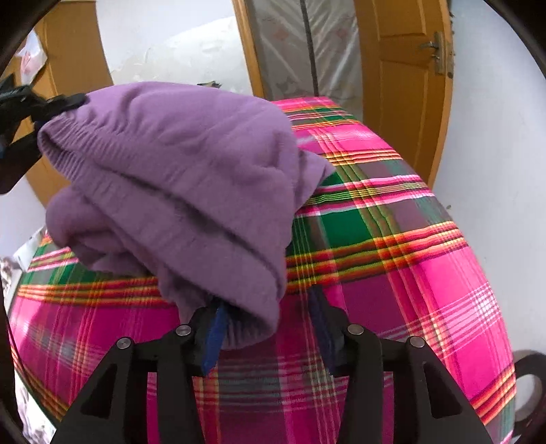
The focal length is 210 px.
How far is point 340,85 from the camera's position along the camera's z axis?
1.261m

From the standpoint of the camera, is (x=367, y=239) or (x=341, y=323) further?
(x=367, y=239)

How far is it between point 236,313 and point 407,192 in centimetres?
18.8

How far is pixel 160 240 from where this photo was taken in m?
0.090

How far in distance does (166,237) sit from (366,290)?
118 mm

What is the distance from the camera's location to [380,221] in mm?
156

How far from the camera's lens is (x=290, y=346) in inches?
4.18

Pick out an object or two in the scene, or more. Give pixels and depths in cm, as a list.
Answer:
- purple garment [177, 184]: 9.4 cm

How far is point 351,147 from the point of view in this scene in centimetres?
24.6

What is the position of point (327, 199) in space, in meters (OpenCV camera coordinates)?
(0.049, -0.032, 0.183)

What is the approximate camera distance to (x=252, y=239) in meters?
0.100

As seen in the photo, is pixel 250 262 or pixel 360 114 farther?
pixel 360 114

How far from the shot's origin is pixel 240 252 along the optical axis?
98 mm

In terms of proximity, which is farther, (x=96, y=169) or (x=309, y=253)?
(x=309, y=253)

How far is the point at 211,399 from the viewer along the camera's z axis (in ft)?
0.291

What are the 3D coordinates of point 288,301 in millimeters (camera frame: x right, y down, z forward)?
(10, 41, 125)

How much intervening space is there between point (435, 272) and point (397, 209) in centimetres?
6.8

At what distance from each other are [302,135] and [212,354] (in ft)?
0.988
